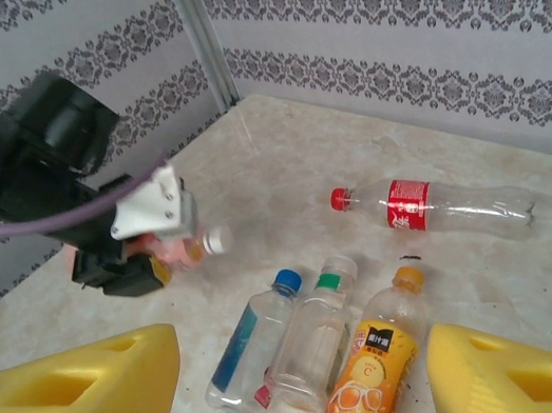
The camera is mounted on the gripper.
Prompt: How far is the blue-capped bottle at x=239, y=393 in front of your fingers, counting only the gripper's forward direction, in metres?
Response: 0.206

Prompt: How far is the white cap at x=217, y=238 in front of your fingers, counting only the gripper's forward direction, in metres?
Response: 0.295

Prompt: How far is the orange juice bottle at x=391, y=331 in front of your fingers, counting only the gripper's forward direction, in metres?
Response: 0.218

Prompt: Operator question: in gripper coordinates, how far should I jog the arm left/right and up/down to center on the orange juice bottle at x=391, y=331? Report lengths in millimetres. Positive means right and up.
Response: 83, -213

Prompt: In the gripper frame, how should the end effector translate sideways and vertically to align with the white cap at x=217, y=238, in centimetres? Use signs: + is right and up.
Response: -8.5, -16.1

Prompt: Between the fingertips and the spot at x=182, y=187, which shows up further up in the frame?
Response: the spot at x=182, y=187

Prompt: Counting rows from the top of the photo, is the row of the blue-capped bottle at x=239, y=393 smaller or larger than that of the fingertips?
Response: larger

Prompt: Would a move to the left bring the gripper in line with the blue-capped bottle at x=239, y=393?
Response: yes

